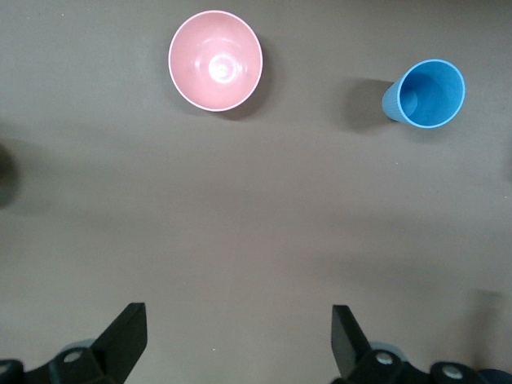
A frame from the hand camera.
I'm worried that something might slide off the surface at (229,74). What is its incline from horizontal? Around 5°
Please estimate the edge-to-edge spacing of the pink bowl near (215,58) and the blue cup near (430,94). Around 176 mm
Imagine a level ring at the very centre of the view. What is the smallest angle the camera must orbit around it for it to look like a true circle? Around 11°
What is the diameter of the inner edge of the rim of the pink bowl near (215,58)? Around 125 mm
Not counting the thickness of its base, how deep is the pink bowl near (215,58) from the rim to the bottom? Around 45 mm
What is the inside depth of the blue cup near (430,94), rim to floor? Around 103 mm
